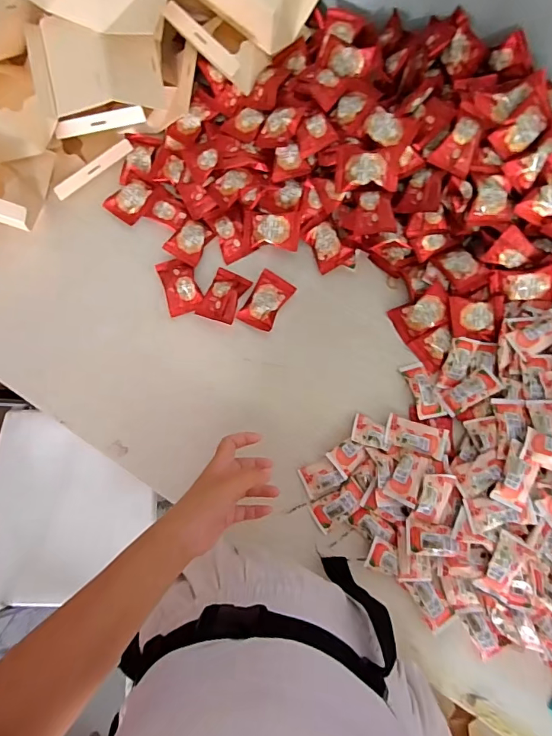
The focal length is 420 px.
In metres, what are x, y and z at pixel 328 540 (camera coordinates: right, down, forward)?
(0.064, 0.215, 0.549)

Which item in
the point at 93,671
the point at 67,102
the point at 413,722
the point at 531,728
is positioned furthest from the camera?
the point at 531,728

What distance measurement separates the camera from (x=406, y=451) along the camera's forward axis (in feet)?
1.83

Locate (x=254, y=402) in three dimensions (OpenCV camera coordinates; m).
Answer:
(-0.030, 0.046, 0.574)

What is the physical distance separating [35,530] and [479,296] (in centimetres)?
89.0

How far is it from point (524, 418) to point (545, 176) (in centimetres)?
29.9

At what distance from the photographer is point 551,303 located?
568 millimetres

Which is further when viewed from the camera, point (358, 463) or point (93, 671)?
point (358, 463)

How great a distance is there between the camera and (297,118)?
544 mm

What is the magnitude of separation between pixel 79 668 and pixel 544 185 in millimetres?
684

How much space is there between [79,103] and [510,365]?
25.21 inches

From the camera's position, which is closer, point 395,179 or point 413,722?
point 413,722

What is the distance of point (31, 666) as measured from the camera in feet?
0.98

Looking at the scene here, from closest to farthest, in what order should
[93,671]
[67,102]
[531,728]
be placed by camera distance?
[93,671], [67,102], [531,728]

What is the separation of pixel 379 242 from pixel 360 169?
98mm

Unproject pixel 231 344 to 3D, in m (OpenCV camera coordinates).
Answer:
(-0.063, -0.033, 0.579)

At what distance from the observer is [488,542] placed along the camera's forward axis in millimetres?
525

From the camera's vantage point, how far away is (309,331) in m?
0.58

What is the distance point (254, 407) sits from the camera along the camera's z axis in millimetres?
573

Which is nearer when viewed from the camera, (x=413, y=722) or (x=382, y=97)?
(x=413, y=722)

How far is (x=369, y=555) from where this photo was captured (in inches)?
21.29

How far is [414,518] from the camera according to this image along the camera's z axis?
53.9 cm

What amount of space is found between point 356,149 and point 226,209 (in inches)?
7.39
